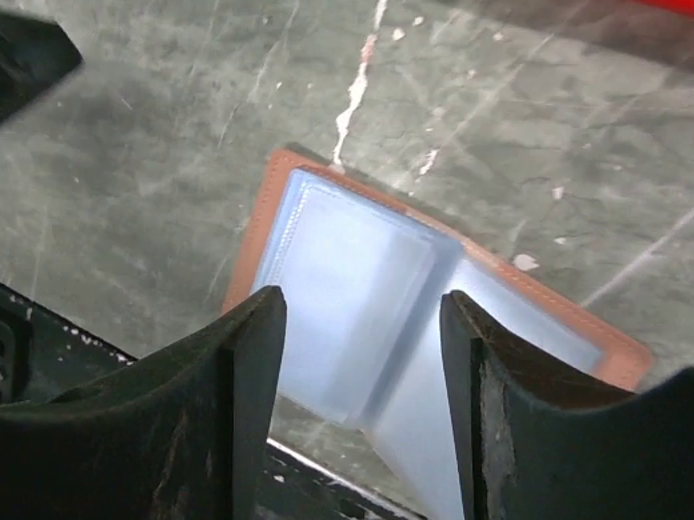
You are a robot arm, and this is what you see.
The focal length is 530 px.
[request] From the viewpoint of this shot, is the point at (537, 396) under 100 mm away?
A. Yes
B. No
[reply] A.
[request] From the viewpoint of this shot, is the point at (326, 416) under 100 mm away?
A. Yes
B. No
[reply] B.
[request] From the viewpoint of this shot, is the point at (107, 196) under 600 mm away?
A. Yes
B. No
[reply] A.
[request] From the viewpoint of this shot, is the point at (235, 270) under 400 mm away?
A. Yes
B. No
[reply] A.
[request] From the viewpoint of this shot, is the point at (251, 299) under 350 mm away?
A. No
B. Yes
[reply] B.
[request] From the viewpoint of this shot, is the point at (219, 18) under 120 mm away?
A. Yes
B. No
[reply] B.
